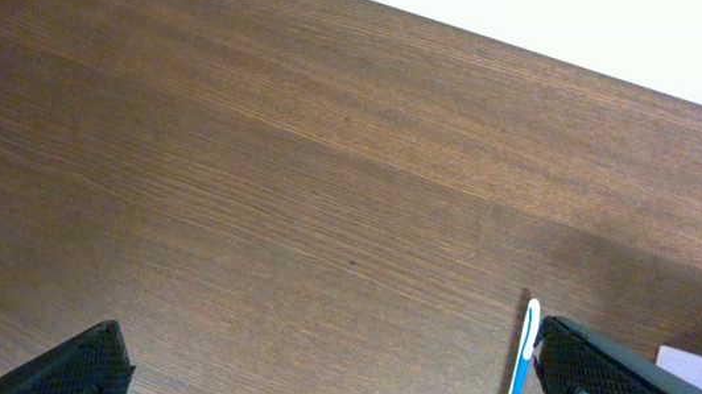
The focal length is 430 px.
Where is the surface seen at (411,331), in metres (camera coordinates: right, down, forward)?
(0.051, 0.114, 0.366)

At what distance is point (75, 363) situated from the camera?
0.08 m

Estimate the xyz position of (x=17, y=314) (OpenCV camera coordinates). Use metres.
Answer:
(-0.286, 0.101, 0.357)

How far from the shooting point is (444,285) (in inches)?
14.65

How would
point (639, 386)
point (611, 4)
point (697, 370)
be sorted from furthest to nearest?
point (697, 370) > point (611, 4) > point (639, 386)

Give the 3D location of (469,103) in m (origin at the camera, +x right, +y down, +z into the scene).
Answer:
(0.108, -0.086, 0.394)

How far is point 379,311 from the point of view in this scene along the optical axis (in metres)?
0.37

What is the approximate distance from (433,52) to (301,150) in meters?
0.15

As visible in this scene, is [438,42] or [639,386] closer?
[639,386]

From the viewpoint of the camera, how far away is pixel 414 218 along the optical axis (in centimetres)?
37.9

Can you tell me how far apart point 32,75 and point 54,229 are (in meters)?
0.15

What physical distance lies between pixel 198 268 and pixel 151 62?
196 millimetres

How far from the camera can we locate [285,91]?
15.39 inches

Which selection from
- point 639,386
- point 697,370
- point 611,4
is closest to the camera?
point 639,386

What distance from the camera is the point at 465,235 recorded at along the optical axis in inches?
14.90

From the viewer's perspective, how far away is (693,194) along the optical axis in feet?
1.27

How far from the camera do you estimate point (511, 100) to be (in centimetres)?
39.6

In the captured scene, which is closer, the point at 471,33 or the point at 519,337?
the point at 519,337

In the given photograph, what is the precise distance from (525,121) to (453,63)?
3.35 inches

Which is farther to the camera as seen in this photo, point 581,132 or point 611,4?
point 581,132

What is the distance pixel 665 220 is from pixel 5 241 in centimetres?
58.3

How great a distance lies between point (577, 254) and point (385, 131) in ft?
0.66

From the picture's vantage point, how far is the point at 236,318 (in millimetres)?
363
